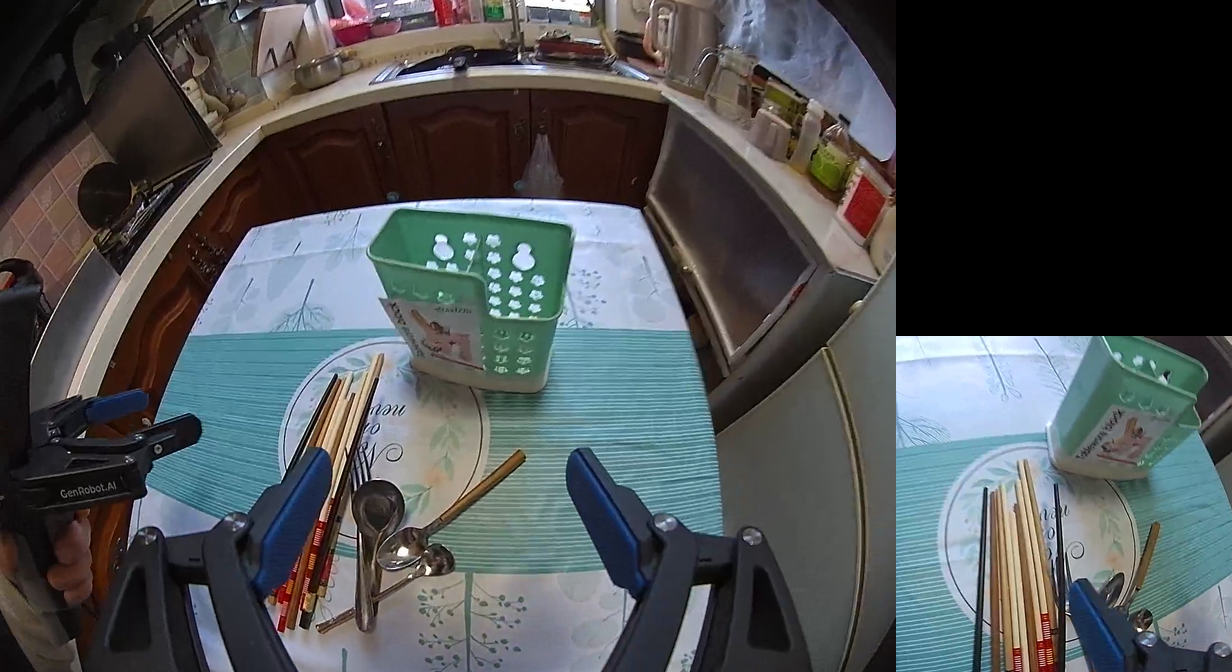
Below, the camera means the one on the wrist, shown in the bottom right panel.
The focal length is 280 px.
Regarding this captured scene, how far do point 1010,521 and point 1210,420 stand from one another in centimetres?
65.9

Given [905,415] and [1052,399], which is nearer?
[905,415]

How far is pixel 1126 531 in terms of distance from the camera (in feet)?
1.177

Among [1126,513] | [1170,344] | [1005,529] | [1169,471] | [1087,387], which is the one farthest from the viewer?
[1170,344]

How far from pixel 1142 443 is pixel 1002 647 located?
247mm

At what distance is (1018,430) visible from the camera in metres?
0.350

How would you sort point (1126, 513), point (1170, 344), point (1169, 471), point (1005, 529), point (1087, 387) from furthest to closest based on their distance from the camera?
1. point (1170, 344)
2. point (1169, 471)
3. point (1126, 513)
4. point (1005, 529)
5. point (1087, 387)

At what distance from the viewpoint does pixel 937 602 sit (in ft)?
0.782

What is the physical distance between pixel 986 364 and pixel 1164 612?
42.6 centimetres

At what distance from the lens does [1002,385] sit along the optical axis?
0.372 metres

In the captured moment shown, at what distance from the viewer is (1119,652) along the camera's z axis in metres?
0.084

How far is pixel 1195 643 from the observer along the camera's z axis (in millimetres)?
349

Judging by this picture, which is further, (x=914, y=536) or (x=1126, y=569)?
(x=1126, y=569)

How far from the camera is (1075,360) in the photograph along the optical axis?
46.4 cm

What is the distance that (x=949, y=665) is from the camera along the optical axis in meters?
0.221

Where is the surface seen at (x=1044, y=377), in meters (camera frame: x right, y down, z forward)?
(-0.020, -0.194, 0.413)

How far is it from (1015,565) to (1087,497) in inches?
4.90

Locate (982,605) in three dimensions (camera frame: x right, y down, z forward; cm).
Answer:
(-7.5, 9.8, 25.5)

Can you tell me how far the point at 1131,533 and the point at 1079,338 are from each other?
0.389m

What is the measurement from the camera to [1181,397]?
9.32 inches

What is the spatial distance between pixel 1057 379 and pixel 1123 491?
0.199 metres

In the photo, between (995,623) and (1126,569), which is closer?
(995,623)

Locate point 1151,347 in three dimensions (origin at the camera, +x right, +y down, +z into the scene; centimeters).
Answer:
(10.4, -15.9, 26.2)
